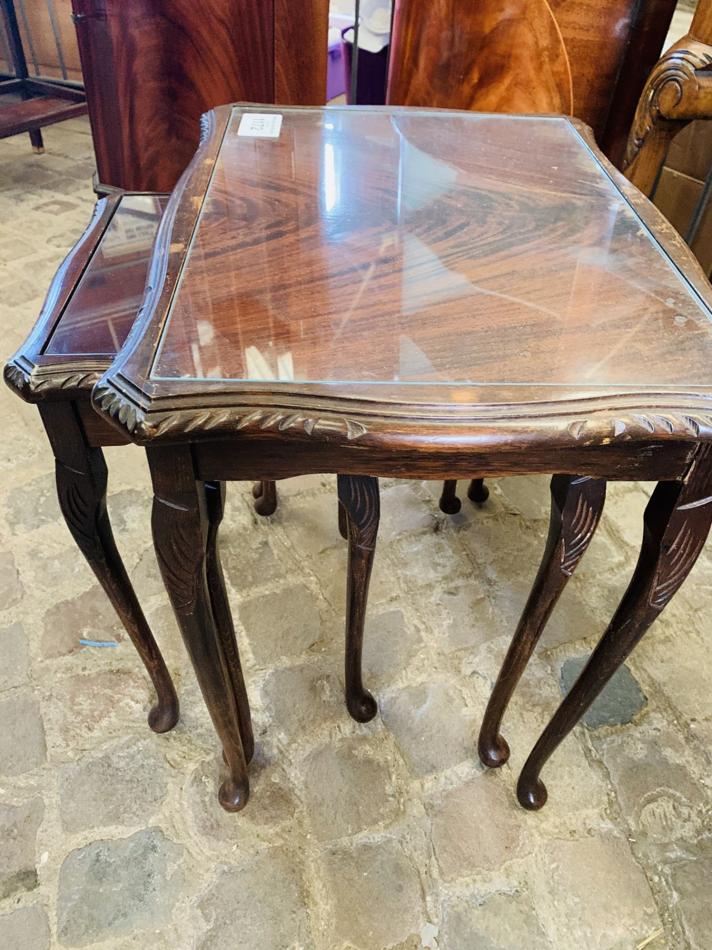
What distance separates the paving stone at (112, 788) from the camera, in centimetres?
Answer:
95.5 centimetres
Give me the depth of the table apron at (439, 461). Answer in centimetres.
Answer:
66.1 centimetres
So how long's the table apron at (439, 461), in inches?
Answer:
13.9 inches
